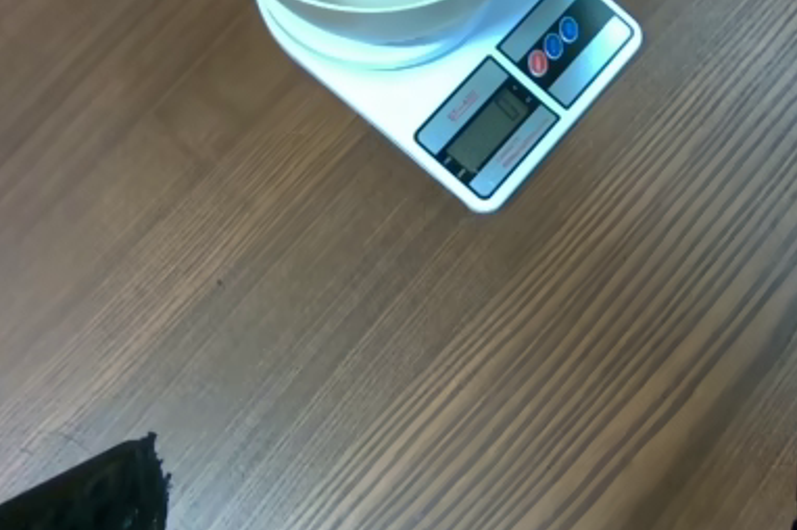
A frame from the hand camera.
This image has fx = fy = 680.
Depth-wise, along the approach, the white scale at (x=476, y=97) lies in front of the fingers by 31.1 centimeters.
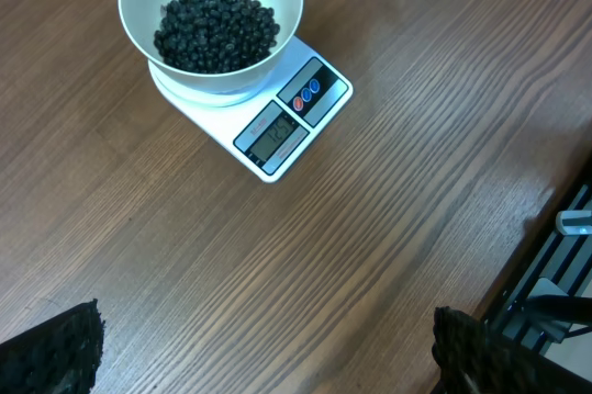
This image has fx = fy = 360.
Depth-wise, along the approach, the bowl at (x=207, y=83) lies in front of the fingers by 26.1 centimeters.
